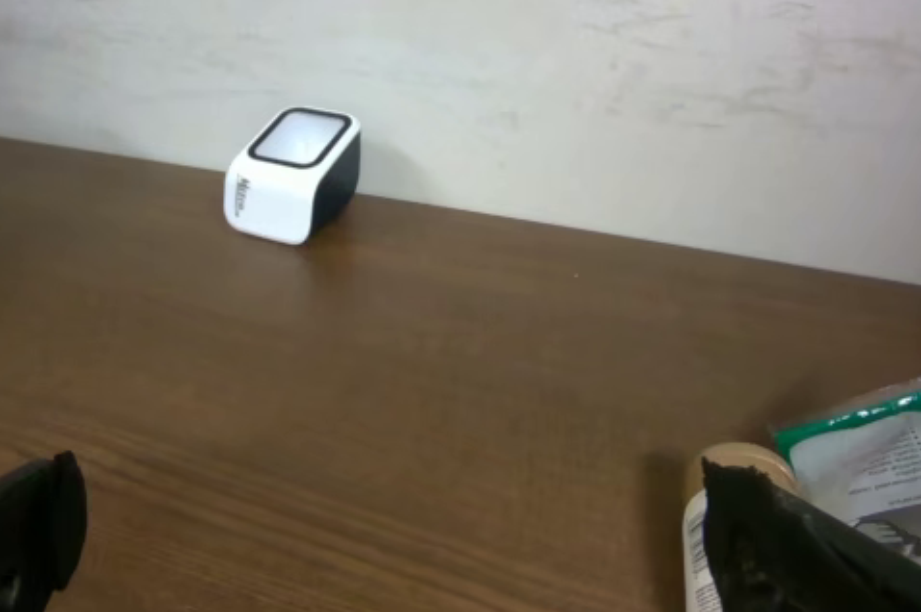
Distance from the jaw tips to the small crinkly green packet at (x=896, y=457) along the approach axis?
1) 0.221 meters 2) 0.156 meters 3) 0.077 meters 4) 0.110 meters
2
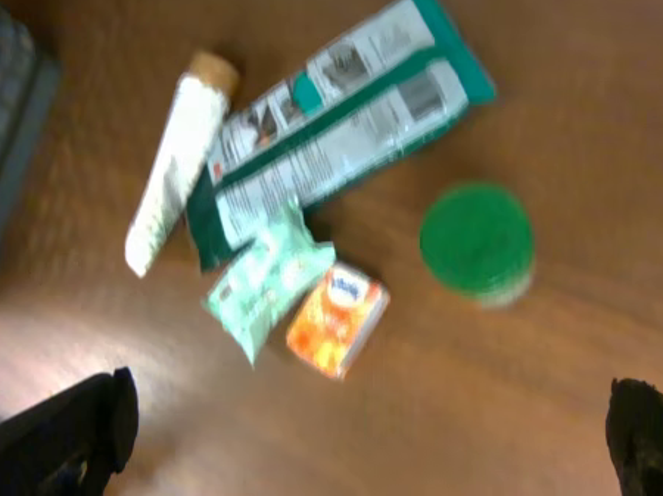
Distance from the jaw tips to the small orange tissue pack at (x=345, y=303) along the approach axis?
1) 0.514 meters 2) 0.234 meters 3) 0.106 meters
2
